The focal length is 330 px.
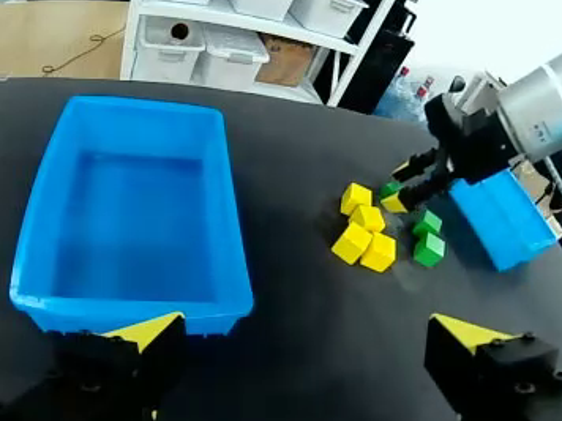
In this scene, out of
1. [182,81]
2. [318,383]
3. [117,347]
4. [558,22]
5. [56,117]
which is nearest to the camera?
[117,347]

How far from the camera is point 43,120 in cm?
33.2

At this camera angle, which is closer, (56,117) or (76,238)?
(76,238)

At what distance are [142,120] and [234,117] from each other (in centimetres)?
17.3

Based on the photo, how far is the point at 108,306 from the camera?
0.181m

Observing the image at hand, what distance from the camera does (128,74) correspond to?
1.298 metres

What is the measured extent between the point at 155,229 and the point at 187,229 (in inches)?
1.24

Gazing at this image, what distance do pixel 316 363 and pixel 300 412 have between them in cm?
5.0

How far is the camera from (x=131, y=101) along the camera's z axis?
31.0 cm

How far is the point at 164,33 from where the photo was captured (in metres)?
1.233

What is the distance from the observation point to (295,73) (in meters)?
1.703

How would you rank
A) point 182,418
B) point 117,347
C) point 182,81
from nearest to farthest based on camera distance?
point 117,347, point 182,418, point 182,81

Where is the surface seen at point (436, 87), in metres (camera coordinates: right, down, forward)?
(1.220, -0.974, 2.295)

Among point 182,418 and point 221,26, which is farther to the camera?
point 221,26

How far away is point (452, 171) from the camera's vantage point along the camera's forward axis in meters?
0.356

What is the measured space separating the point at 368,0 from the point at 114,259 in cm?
182.1

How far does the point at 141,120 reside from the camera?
321mm

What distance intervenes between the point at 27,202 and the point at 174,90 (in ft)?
0.917

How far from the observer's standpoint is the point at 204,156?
36.8cm

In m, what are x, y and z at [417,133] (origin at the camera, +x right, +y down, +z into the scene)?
(0.304, -0.172, 0.685)

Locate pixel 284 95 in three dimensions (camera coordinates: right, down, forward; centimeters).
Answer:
(1.6, -61.6, 170.9)

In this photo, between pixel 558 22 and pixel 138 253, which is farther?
pixel 558 22

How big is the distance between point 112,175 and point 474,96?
2.854 meters
